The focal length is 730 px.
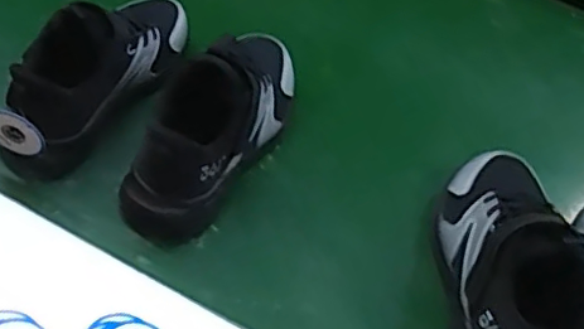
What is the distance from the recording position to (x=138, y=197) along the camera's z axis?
21.19 inches

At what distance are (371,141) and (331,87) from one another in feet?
0.252

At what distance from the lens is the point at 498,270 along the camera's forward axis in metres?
0.498

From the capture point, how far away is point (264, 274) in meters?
0.545

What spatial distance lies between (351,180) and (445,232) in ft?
0.294

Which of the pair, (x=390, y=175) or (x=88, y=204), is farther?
(x=390, y=175)

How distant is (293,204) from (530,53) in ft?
1.162

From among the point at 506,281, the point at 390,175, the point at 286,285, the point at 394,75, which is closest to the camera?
the point at 506,281

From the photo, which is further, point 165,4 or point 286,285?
point 165,4

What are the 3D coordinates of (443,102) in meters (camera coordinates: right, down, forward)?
(0.143, -0.060, 0.720)

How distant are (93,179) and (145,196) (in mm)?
59

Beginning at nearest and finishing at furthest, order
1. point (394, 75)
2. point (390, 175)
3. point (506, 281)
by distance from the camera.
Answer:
point (506, 281), point (390, 175), point (394, 75)

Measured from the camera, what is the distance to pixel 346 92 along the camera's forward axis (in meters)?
0.702

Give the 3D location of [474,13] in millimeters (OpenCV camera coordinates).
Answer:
(201, -169, 835)

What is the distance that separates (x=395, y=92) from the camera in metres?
0.717

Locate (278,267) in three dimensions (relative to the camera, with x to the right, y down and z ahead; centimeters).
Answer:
(-1.1, 7.7, 55.1)

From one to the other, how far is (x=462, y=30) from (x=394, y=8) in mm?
77

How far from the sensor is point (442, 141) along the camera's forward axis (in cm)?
67.5

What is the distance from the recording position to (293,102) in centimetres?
65.5

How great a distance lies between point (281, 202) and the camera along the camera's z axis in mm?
592

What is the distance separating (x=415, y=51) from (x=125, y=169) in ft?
1.158

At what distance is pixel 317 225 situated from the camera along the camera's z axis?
58.3 cm

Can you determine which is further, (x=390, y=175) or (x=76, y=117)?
(x=390, y=175)
